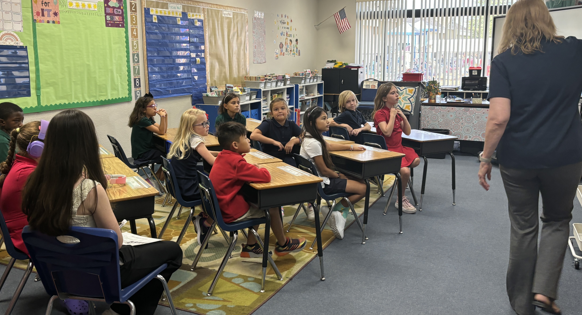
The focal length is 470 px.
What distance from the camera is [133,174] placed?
3.18m

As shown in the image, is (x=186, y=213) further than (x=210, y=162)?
Yes

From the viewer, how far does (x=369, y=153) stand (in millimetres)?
3941

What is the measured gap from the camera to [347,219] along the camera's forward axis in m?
4.27

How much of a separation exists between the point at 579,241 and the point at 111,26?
495 centimetres

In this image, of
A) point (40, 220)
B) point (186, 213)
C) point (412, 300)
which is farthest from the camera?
point (186, 213)

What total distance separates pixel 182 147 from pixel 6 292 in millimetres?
1484

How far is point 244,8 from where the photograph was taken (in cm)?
770

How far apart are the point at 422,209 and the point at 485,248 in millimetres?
1041

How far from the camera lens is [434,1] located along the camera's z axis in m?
9.43

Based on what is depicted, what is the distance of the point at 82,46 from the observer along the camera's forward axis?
16.3 ft

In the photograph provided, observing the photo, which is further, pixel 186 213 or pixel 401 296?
pixel 186 213

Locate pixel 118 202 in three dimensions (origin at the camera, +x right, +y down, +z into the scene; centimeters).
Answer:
(-97, 25, 259)

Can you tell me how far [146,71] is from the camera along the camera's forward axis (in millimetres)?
5832

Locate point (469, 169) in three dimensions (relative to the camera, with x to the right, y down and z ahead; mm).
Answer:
(2391, 164, 6353)

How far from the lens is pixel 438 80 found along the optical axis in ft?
31.6

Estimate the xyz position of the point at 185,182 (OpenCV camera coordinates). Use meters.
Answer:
(-0.79, 0.18, 3.49)

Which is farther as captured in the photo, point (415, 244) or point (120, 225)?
point (415, 244)

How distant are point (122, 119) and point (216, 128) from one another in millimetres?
1911

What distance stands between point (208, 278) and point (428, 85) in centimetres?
586

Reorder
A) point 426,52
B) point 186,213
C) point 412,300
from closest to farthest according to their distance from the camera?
point 412,300
point 186,213
point 426,52

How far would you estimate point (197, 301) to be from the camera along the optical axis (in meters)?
2.76

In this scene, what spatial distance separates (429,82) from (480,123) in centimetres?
120
